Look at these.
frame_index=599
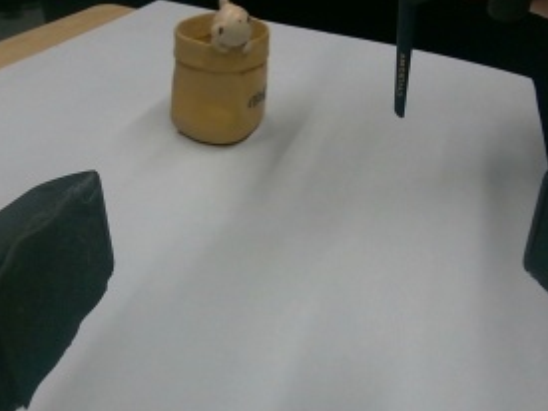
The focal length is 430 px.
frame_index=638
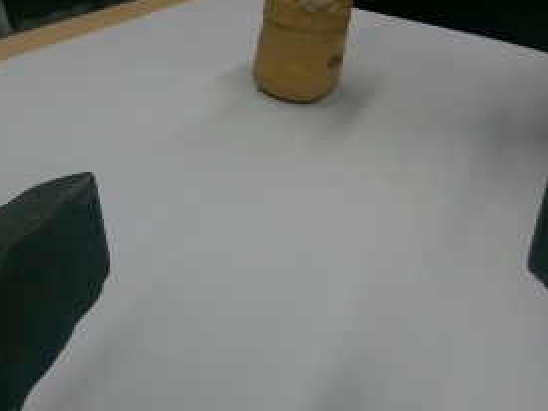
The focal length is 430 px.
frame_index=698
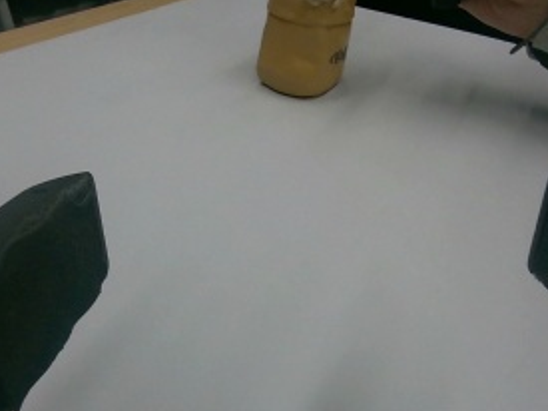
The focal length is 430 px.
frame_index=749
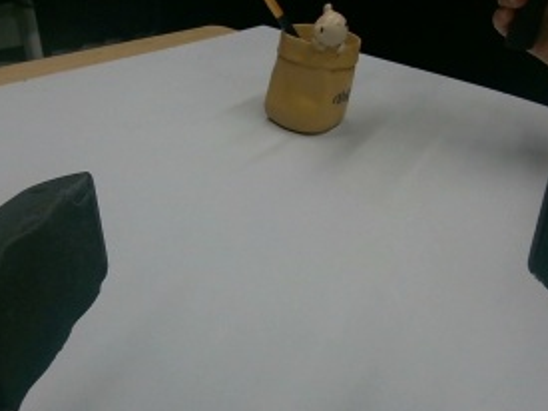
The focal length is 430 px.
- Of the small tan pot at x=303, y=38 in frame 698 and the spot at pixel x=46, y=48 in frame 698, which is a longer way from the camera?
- The spot at pixel x=46, y=48 in frame 698.
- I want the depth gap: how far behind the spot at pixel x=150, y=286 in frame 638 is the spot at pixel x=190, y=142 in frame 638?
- About 10.0 cm.
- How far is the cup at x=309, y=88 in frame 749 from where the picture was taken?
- About 36.8 cm.
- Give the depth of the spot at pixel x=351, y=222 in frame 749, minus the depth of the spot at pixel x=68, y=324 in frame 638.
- 21.8 cm.
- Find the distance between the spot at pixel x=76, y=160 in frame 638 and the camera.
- About 28.5 cm.
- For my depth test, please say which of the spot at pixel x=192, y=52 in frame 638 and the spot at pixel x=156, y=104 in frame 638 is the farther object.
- The spot at pixel x=192, y=52 in frame 638.
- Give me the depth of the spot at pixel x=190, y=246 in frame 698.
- About 22.7 cm.
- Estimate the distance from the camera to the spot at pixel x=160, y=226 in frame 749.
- About 26.5 cm.
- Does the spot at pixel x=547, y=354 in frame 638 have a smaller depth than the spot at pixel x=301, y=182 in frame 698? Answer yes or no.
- Yes.
